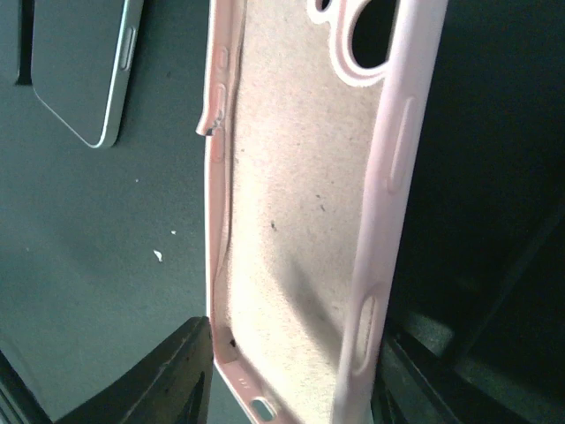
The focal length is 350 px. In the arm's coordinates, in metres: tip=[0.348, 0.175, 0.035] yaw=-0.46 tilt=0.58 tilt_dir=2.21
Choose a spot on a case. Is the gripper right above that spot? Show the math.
Case: pixel (299, 194)
Going straight down, the gripper lands at: (310, 313)
Offset right in the picture: about -0.006 m
Offset up in the picture: about 0.036 m
Picture right, in the arm's axes = (cos(yaw), sin(yaw)) = (cos(-0.46), sin(-0.46)) = (0.896, -0.444)
Picture up, in the arm's axes = (-sin(yaw), cos(yaw)) = (0.444, 0.896)
Move = offset right * picture right + offset up * picture up = -0.006 * (0.896, -0.444) + 0.036 * (0.444, 0.896) = (0.011, 0.035) m
Target = tip + move = (0.348, 0.175) + (0.011, 0.035) = (0.359, 0.210) m
Length of the move = sqrt(0.011^2 + 0.035^2) = 0.037 m
Lined up (within 0.02 m)? 0.037 >= 0.02, so no
